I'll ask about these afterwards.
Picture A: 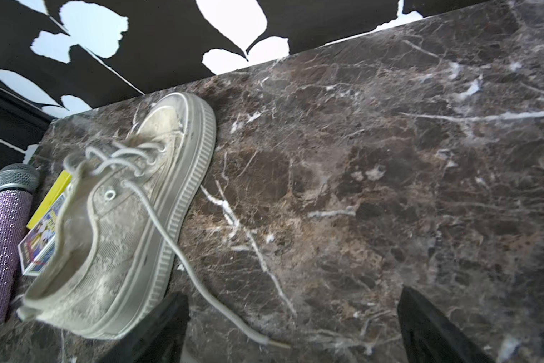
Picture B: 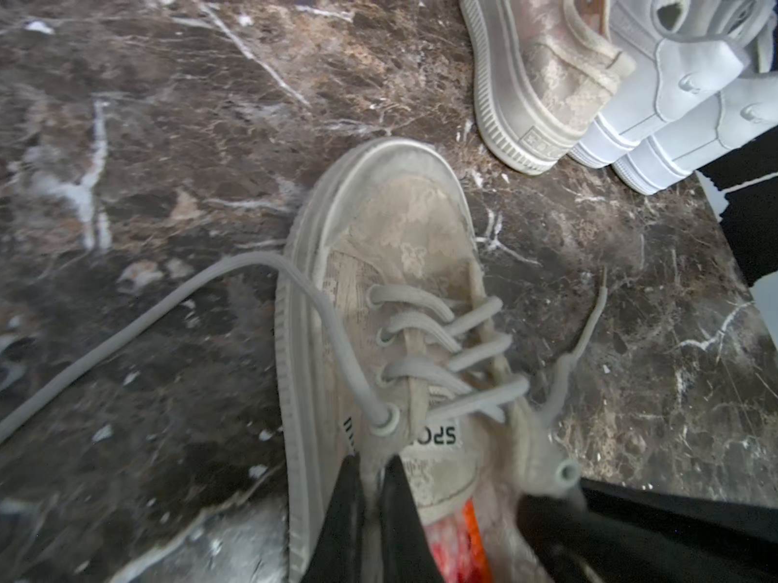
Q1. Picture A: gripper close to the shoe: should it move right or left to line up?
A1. left

